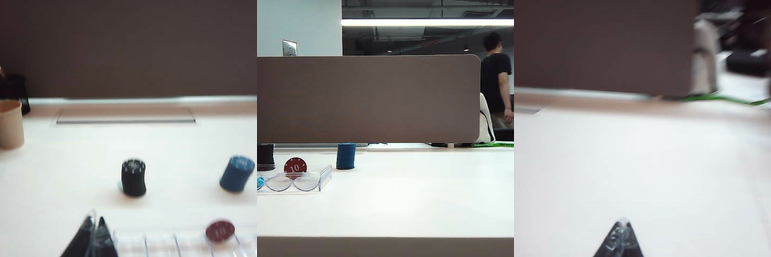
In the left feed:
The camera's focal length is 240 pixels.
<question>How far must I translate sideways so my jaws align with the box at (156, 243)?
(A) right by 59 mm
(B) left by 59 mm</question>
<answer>(A) right by 59 mm</answer>
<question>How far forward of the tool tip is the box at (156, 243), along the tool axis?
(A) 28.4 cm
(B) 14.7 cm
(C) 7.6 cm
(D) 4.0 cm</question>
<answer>(B) 14.7 cm</answer>
